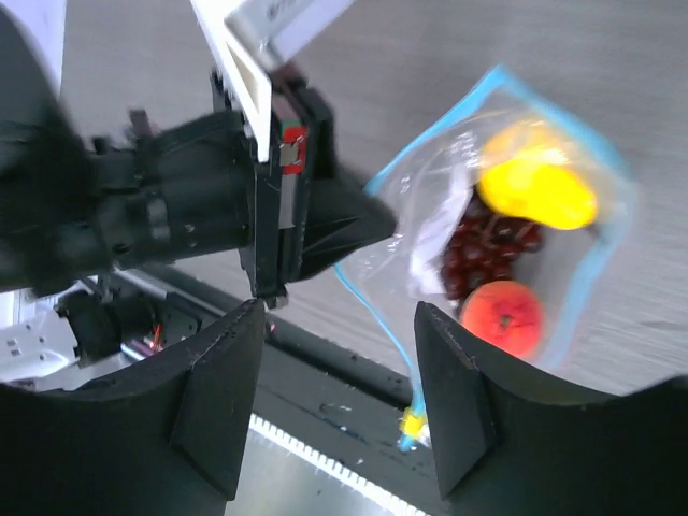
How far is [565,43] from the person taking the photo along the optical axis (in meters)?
0.361

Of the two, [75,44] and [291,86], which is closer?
[291,86]

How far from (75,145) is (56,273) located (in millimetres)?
49

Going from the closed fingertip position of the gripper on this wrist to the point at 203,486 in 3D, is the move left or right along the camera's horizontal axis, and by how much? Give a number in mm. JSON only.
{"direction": "left", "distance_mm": 27}

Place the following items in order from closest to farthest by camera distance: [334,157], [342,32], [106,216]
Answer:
[106,216]
[334,157]
[342,32]

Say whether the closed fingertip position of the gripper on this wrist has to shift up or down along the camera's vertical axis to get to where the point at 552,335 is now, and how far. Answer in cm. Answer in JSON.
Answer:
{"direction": "down", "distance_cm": 5.7}

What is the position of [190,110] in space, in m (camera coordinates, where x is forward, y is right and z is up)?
(0.532, -0.197, 0.187)

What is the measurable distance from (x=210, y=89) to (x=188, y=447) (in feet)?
1.702

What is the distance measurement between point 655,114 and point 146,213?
391 millimetres

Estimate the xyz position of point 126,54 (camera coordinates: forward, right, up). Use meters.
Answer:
(0.562, -0.296, 0.274)

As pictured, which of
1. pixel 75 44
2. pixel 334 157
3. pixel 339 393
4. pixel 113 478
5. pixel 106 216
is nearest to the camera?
pixel 113 478

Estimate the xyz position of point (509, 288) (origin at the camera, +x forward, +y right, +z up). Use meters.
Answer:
(0.341, 0.133, -0.025)

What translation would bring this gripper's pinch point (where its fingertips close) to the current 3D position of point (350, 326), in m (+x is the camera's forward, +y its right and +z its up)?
(0.337, 0.009, -0.061)

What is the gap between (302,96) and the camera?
169 mm

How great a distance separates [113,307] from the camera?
561 millimetres

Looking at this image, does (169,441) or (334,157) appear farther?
(334,157)

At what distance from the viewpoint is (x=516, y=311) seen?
0.329 metres

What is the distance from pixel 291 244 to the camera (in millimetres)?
203

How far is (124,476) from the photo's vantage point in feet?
0.199

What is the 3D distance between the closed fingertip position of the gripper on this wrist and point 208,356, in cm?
6.4

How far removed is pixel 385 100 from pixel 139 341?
1.533 feet

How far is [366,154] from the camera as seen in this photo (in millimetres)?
448

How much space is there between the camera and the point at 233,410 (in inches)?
4.25

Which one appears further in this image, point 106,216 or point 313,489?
point 313,489

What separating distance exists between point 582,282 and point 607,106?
15.4 cm

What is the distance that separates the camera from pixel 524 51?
1.227ft

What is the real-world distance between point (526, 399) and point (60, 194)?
155 millimetres
